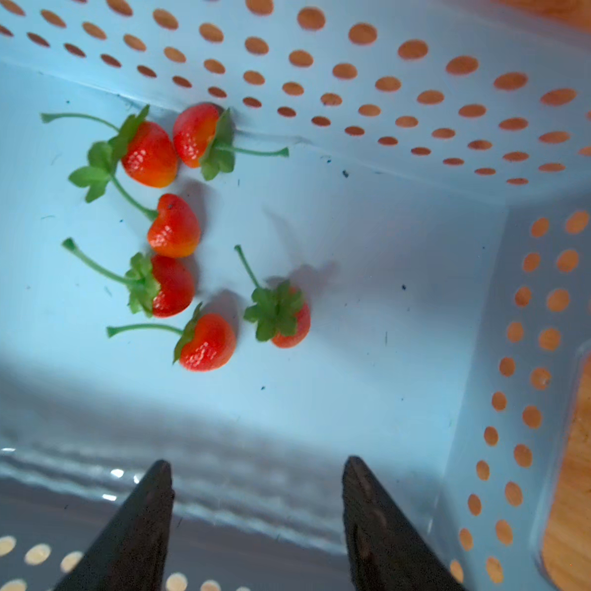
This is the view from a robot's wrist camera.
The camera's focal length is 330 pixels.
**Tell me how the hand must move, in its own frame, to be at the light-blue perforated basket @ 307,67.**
Right by 0.6 inches; up by 4.0 inches; forward by 2.7 inches

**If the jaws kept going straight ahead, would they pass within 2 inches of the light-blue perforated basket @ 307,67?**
No

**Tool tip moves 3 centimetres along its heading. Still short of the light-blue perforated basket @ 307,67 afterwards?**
Yes

